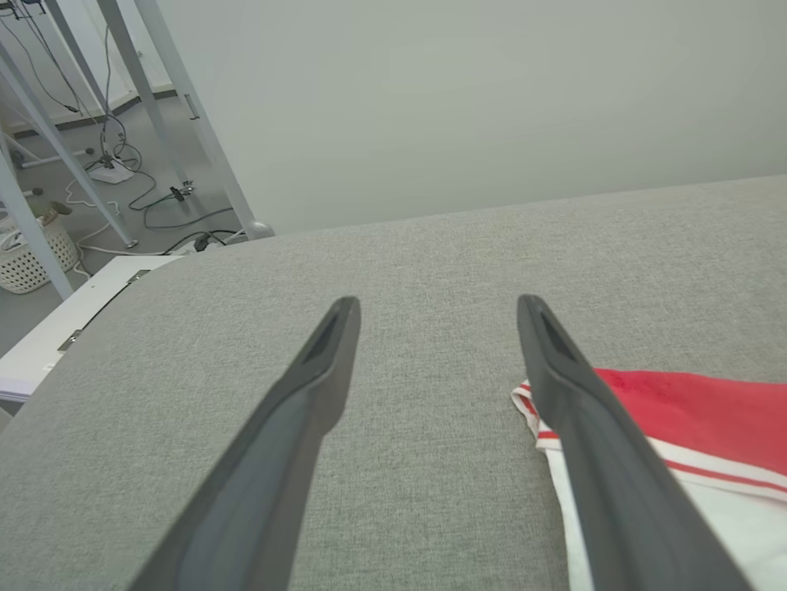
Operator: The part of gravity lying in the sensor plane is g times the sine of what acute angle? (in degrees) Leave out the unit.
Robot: 49
